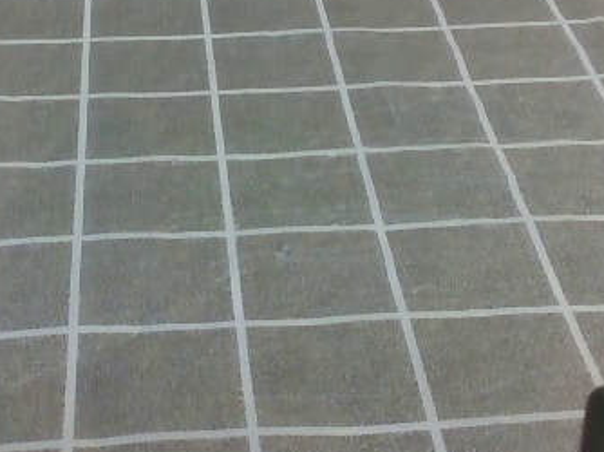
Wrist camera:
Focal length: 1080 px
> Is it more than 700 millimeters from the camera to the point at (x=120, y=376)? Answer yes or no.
no
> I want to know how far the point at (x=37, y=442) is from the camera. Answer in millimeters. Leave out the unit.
295
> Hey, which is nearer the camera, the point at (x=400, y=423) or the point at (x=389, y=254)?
point at (x=400, y=423)
